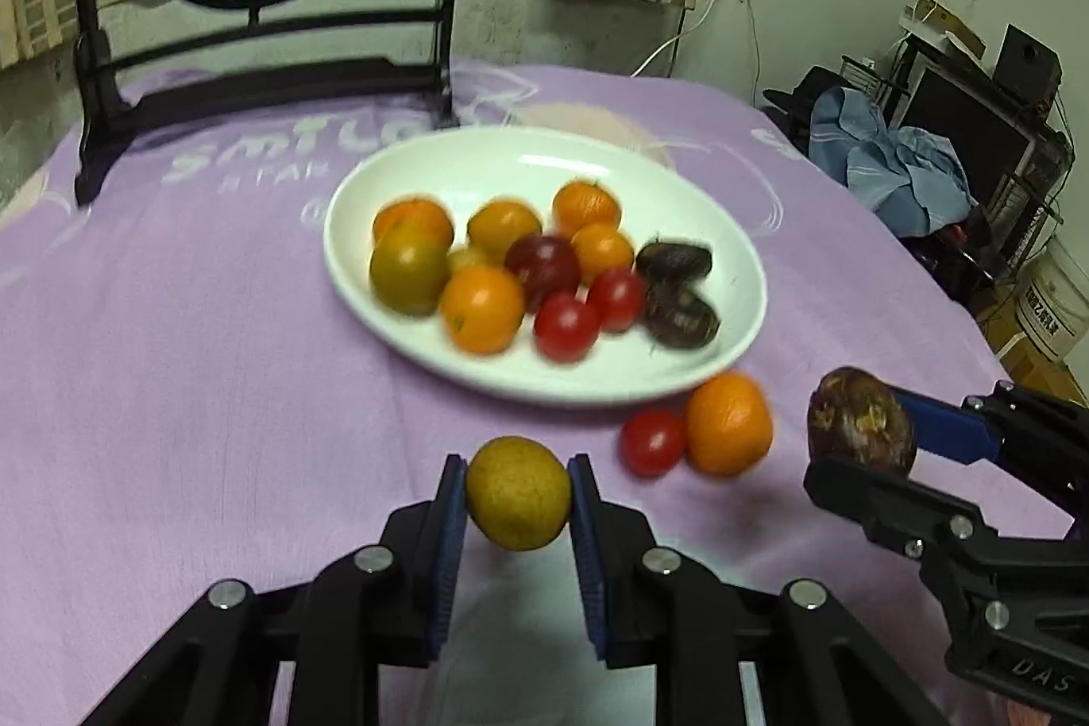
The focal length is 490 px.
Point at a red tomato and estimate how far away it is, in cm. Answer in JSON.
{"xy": [565, 329], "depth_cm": 21.5}
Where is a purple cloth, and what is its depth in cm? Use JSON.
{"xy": [141, 400], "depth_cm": 18.3}
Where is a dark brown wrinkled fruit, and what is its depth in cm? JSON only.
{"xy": [856, 418], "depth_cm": 11.0}
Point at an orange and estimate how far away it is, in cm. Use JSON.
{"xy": [728, 418], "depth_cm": 18.4}
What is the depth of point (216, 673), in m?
0.045
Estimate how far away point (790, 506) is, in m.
0.196
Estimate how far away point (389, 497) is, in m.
0.179
